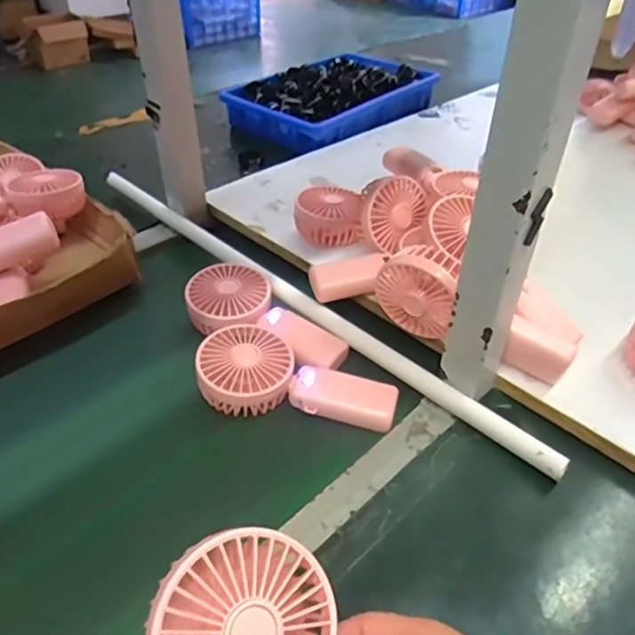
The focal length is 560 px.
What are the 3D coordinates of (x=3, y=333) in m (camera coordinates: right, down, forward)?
(-0.303, 0.016, 0.538)

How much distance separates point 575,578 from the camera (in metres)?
0.390

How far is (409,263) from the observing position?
1.622ft

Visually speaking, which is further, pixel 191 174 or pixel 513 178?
pixel 191 174

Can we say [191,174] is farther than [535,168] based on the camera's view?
Yes

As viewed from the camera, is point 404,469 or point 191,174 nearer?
point 404,469

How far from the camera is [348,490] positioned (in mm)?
447

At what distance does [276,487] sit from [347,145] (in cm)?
54.7

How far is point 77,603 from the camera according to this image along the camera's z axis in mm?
449

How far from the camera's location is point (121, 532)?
49.0cm

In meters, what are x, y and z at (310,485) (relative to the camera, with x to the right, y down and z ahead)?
(-0.006, 0.163, 0.544)

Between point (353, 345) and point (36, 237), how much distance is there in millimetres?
356

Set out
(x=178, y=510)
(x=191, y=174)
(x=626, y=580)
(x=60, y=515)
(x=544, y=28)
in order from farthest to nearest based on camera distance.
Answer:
(x=191, y=174)
(x=178, y=510)
(x=60, y=515)
(x=626, y=580)
(x=544, y=28)

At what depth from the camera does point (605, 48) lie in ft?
3.491

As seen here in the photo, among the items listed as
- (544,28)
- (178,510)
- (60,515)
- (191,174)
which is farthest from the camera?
(191,174)

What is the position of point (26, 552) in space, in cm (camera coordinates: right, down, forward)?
(-23.1, 18.7, 44.3)

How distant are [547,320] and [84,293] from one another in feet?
1.510

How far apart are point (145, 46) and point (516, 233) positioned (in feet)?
1.494

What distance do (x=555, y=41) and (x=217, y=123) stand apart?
791mm

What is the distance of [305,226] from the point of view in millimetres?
649

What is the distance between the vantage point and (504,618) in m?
0.370

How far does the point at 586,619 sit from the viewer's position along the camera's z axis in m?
0.370

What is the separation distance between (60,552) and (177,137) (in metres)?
0.456
